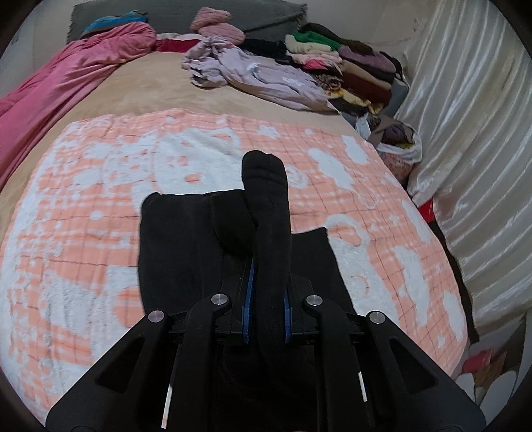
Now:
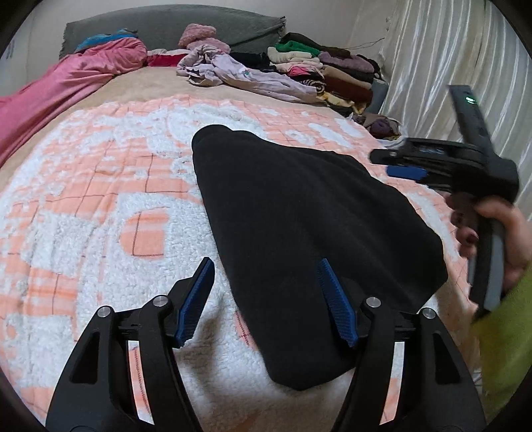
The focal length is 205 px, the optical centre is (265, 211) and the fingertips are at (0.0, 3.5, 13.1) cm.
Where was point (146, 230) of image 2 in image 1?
[134, 307]
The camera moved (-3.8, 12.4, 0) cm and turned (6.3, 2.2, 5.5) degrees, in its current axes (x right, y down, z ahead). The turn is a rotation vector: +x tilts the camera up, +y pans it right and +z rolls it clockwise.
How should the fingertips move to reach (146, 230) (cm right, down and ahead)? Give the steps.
In image 1: (134, 307)
Lens distortion: too large to triangulate
Depth ≈ 15.8 cm
Right of the camera ≈ -10.6 cm
Down from the camera ≈ 1.7 cm
Offset = (right, down, depth) − fingertips = (-10.6, 1.7, 15.8) − (0.0, 3.5, 13.1) = (-10.6, -1.8, 2.7) cm
Between the fingers? no
